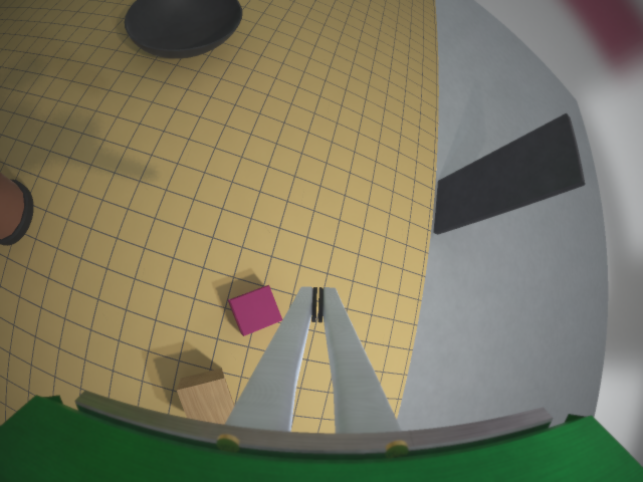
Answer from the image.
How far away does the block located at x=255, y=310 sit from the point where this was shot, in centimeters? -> Looks like 34.9 centimeters.
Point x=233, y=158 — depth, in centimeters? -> It's 40.5 centimeters away.
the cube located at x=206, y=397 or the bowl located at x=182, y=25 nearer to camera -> It's the cube.
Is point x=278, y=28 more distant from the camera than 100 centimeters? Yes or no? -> no
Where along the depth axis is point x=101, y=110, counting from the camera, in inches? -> I'd say 13.5 inches.
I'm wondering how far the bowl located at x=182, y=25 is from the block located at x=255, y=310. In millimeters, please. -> Close to 493 millimeters.
